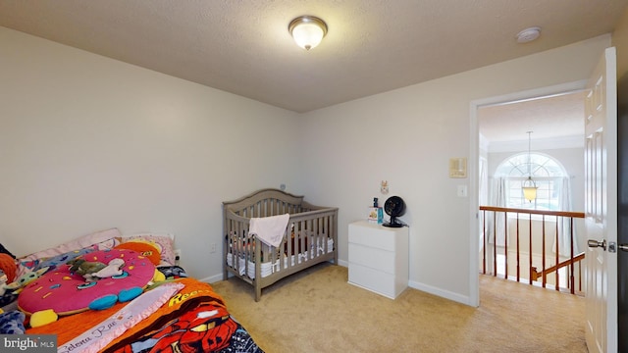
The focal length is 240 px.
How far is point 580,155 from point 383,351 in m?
6.63

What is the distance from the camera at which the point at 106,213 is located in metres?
2.14

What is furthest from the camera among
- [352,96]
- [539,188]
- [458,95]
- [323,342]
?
[539,188]

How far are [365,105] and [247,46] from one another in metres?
1.72

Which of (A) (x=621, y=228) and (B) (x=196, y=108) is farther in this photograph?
(B) (x=196, y=108)

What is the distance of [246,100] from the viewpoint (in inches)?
125

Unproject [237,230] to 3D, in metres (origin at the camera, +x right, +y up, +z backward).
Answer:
(-0.86, -0.62, -2.70)

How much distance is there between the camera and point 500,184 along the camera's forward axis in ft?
20.3

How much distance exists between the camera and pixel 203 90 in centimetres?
276

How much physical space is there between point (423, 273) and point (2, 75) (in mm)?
4029

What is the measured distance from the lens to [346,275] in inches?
119

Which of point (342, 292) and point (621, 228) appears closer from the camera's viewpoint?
point (621, 228)

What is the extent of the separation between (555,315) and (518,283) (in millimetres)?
684

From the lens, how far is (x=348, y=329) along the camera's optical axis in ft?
6.41

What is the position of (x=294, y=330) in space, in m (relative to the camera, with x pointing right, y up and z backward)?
(-0.16, -1.26, -1.94)

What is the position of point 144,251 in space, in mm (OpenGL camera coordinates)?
(-1364, -605, -1917)

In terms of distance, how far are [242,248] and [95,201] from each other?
1.38 metres

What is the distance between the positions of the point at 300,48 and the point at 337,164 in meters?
1.81

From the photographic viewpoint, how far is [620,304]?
1.53m

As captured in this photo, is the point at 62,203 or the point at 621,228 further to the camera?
the point at 62,203

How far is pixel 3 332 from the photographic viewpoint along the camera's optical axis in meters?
0.96

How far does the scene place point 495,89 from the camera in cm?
222

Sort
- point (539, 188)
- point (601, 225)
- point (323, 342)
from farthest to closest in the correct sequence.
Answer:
point (539, 188)
point (323, 342)
point (601, 225)
